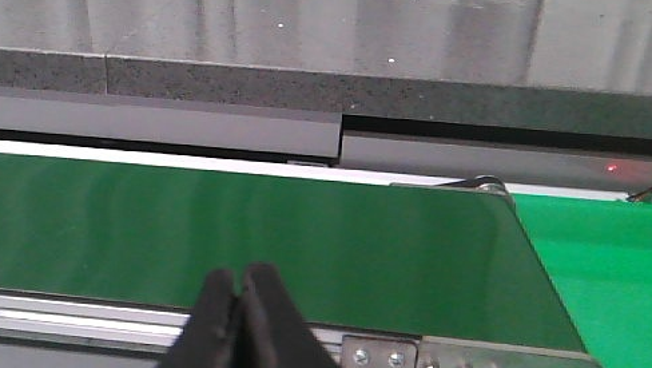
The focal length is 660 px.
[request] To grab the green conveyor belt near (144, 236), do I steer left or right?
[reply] Measured against the claw, the green conveyor belt near (144, 236) lies left.
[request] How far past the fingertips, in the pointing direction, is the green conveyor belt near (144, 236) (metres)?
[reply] Looking down the gripper's axis, the fingertips are behind the green conveyor belt near (144, 236) by 0.233 metres.
